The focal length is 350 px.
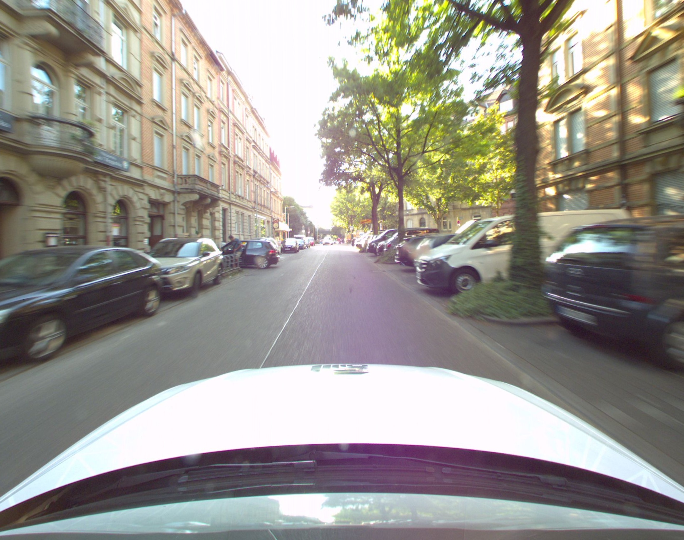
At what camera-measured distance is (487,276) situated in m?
8.32

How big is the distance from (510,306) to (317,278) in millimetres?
7397

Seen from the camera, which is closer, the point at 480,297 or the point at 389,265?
the point at 480,297

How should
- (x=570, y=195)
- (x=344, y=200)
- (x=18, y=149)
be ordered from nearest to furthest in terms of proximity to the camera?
(x=18, y=149) → (x=570, y=195) → (x=344, y=200)

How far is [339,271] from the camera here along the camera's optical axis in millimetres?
15110

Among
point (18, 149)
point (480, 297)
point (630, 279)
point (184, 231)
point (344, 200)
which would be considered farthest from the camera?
point (344, 200)

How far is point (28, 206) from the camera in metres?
10.4

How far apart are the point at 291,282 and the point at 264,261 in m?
6.54

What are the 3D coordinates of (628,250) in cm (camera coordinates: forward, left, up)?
(391, -315, 23)

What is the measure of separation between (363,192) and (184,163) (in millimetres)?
17636

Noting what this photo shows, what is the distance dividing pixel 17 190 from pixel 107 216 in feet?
11.6

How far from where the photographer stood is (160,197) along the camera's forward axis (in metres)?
17.9

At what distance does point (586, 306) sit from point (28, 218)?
558 inches

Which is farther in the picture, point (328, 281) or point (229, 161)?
point (229, 161)

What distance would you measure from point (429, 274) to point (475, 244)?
1.28 m

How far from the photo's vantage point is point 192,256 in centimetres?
997

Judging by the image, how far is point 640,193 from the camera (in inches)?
477

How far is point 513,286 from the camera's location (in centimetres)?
674

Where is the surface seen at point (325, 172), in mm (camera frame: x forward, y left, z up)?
(29337, 1450, 8405)

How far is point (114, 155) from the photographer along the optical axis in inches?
554

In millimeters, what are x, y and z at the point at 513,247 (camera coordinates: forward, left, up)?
(6663, -3225, 445)

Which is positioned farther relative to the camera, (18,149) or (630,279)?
(18,149)

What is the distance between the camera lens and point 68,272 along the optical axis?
17.1 feet
